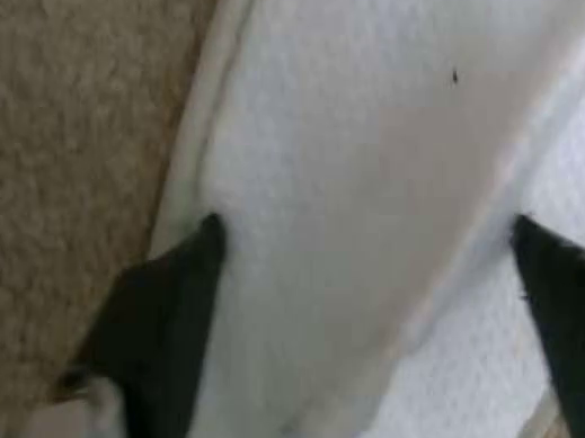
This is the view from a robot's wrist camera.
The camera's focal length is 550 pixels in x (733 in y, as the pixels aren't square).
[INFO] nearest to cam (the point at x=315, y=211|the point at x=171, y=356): the point at x=171, y=356
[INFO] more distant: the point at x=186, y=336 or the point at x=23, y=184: the point at x=23, y=184
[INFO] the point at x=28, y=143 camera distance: 13.4 cm
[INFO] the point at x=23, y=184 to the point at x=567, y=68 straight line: 12.9 cm
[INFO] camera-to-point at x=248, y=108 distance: 12.9 cm
